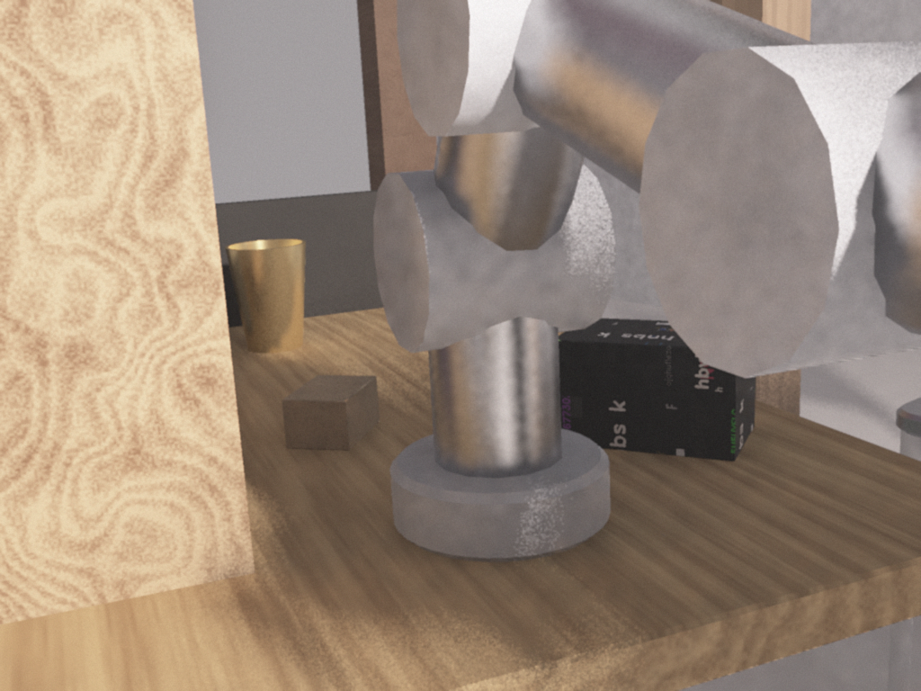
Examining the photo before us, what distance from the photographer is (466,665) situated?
0.39 meters

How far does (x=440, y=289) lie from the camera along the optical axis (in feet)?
1.46

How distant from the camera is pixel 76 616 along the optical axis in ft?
1.46

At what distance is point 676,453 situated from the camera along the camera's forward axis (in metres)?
0.60

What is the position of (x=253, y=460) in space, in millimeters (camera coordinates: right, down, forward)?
(-132, 73, 638)

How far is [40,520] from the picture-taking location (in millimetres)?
439

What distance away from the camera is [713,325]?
0.28 metres

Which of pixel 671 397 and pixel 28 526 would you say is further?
pixel 671 397

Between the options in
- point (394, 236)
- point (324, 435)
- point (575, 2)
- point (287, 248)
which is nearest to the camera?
point (575, 2)

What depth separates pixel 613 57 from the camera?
0.33 m

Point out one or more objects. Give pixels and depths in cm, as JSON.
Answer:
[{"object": "box", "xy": [650, 392], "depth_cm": 60.1}]

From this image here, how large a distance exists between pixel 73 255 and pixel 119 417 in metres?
0.07

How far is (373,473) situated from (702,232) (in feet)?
1.19

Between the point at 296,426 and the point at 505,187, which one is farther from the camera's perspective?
the point at 296,426

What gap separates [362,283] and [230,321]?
148mm

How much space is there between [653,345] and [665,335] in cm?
2.6

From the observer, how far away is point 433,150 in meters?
2.04

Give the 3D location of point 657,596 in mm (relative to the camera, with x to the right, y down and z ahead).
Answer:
(86, 109, 435)
